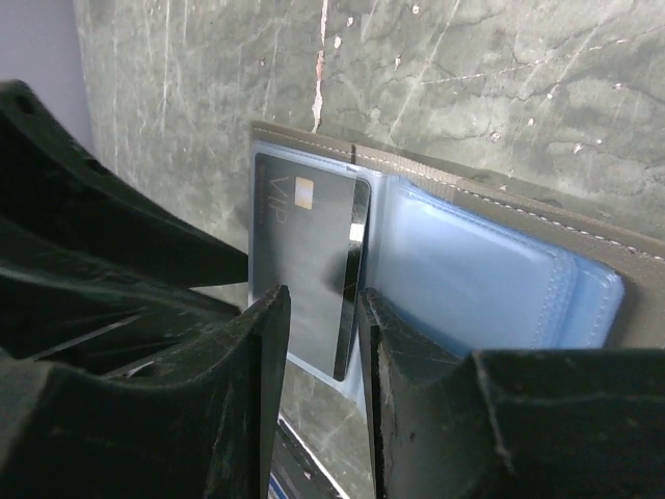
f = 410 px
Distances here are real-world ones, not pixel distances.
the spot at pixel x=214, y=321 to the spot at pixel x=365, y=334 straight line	6.4 cm
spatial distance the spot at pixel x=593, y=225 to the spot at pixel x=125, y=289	14.5 cm
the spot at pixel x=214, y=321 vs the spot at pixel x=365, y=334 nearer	The spot at pixel x=365, y=334
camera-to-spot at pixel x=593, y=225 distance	9.0 cm
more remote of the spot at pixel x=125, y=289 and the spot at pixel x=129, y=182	The spot at pixel x=129, y=182
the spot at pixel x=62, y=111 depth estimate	53.4 cm
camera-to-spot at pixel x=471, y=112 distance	10.9 cm
